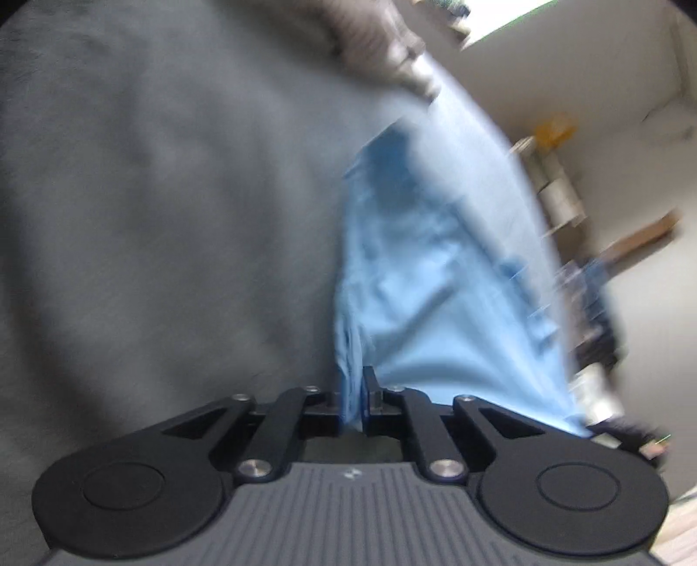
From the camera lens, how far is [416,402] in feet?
0.31

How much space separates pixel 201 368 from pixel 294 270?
8.1 cm

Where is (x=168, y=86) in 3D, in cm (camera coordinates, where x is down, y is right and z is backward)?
(-14.6, -12.6, -16.3)

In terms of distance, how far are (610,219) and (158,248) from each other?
92.77 inches

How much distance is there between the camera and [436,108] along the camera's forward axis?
560 millimetres

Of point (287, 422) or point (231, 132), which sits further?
point (231, 132)

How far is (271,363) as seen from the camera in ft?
0.52

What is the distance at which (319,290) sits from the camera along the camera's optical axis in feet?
0.65

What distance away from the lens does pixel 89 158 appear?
0.12 m

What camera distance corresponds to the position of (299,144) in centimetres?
23.1

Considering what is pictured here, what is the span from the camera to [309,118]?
253mm

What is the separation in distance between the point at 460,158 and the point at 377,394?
1.695 ft

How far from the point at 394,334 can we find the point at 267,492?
0.14 metres

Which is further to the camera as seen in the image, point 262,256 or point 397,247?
point 397,247

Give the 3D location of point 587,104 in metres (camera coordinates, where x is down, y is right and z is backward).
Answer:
(-1.301, 1.595, -1.457)

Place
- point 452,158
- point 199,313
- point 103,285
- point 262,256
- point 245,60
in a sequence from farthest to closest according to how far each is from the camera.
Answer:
point 452,158 → point 245,60 → point 262,256 → point 199,313 → point 103,285

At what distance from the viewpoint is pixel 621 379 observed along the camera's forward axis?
1.36 meters

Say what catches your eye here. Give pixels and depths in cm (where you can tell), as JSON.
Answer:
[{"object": "light blue garment", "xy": [426, 279]}, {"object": "grey-beige striped garment", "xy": [374, 39], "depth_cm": 33.5}, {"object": "grey-blue blanket-covered bed", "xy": [152, 195], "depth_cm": 14.1}]
